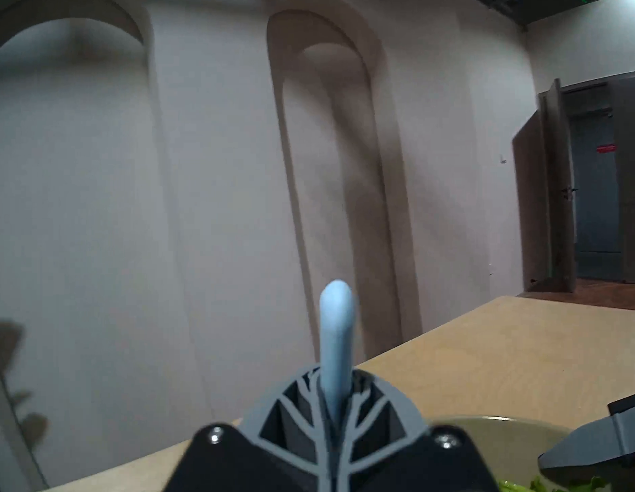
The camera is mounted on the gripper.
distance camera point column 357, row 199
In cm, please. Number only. 200
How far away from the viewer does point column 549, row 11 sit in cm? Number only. 320
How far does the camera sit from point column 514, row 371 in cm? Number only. 43
